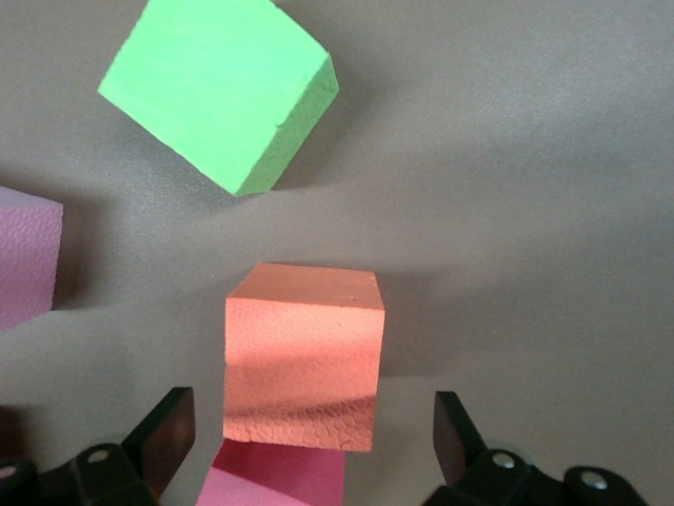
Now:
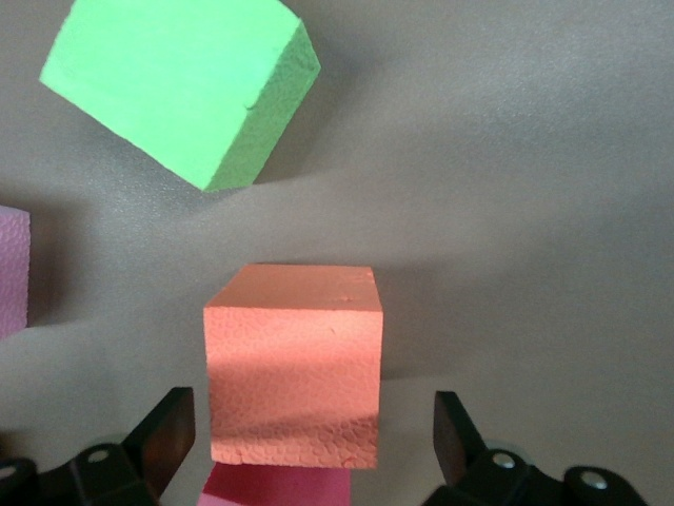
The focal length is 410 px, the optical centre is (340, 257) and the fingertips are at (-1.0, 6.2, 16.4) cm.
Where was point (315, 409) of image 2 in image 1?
[319, 395]
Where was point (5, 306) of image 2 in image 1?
[35, 289]
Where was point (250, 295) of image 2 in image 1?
[266, 290]
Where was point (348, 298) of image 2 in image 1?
[353, 297]
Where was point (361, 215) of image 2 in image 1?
[367, 224]
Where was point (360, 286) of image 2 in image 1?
[364, 287]
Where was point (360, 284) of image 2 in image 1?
[364, 286]
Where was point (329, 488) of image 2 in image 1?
[326, 469]
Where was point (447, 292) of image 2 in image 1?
[441, 299]
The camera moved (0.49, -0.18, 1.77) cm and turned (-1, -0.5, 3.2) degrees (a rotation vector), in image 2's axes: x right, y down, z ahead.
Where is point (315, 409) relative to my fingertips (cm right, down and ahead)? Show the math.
Match in image 1: (319, 395)
Lens distortion: small
Without the rotation = (319, 395) rotated by (1, 0.5, -3.2) degrees = (330, 388)
Parallax in y = 388 - 409 = -21 px
Pixels from centre = 388 - 257 = 131 px
Depth = (focal length * move down - pixels from centre * move ahead) / parallax = (410 * (-0.18) - 131 * 1.77) / (-21) = (-73.8 - 231.87) / (-21) = -305.67 / (-21) = 14.6 cm
Right of the camera = (x - centre x) * depth / focal length = (315 - 340) * 14.6 / 410 = -0.9 cm
Down from the camera = (y - centre y) * depth / focal length = (409 - 257) * 14.6 / 410 = 5.4 cm
Offset = (right, down, depth) - fingertips = (-0.9, 5.4, 14.6) - (-1.0, 6.2, 16.4) = (0.1, -0.8, -1.8) cm
Would the fingertips close on that exact spot? yes
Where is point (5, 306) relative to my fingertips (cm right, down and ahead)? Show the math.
Match in image 1: (35, 289)
Lens distortion: small
Without the rotation = (35, 289) rotated by (1, 0.5, -3.2) degrees = (43, 298)
Parallax in x = 43 - 5 = 38 px
Pixels from centre = 43 - 340 = -297 px
Depth = (focal length * move right - pixels from centre * move ahead) / parallax = (410 * 0.49 - (-297) * 1.77) / 38 = (200.9 - (-525.69)) / 38 = 726.59 / 38 = 19.1 cm
Right of the camera ~ -15.8 cm
Down from the camera ~ 2.3 cm
Offset = (right, down, depth) - fingertips = (-15.8, 2.3, 19.1) - (-1.0, 6.2, 16.4) = (-14.8, -3.9, 2.7) cm
Would the fingertips close on that exact spot? no
